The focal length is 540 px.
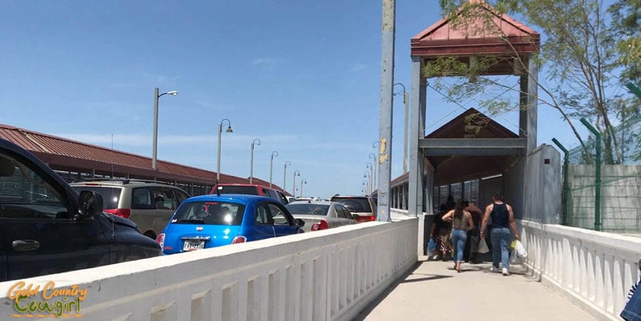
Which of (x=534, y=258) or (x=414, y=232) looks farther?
(x=414, y=232)

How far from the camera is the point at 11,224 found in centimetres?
353

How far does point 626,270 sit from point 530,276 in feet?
17.2

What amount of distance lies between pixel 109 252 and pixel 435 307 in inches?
190

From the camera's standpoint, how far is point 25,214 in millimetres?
3951

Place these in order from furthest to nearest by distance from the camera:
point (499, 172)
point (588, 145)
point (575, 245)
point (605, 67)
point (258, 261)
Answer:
point (499, 172)
point (605, 67)
point (588, 145)
point (575, 245)
point (258, 261)

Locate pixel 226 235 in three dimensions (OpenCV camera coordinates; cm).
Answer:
(-142, 113, 820)

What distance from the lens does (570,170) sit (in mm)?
10281

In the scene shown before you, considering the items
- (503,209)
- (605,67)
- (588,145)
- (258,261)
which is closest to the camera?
(258,261)

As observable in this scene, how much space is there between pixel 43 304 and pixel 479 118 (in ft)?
49.7

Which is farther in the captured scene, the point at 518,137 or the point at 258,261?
the point at 518,137

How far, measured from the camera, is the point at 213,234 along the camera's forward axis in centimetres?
829

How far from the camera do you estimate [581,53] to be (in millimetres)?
13906

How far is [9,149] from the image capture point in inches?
152

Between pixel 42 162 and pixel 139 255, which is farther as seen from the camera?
pixel 139 255

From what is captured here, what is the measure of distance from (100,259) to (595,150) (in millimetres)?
8367

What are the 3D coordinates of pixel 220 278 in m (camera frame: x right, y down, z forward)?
(-0.60, 0.71, 3.27)

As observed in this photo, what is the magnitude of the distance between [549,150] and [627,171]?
1725 millimetres

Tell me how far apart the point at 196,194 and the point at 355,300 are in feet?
95.1

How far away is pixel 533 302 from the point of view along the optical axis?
8.22m

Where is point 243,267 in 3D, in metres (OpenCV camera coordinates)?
(-0.51, 0.70, 3.58)

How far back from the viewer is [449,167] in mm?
26234

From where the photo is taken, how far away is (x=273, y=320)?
4.11 m
